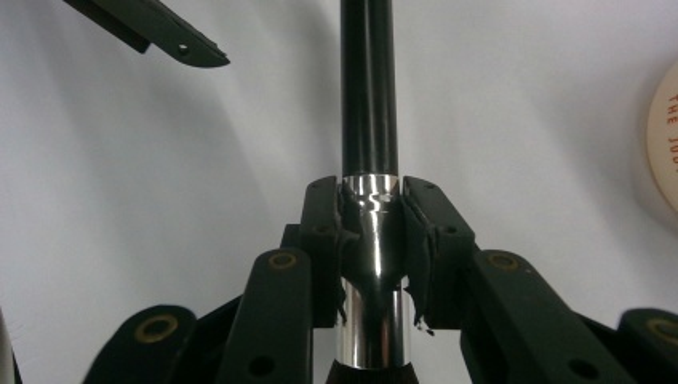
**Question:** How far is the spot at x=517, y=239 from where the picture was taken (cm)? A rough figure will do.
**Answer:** ~15 centimetres

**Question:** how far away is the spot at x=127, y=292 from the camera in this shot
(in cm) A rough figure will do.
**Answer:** ~15 centimetres

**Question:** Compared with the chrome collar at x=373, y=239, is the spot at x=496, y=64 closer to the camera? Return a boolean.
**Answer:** False

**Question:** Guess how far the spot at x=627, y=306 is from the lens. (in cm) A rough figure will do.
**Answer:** ~15 centimetres

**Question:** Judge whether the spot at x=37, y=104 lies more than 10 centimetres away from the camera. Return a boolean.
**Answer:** True

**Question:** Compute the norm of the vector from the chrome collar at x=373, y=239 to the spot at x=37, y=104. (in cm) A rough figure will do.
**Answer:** ~18 centimetres

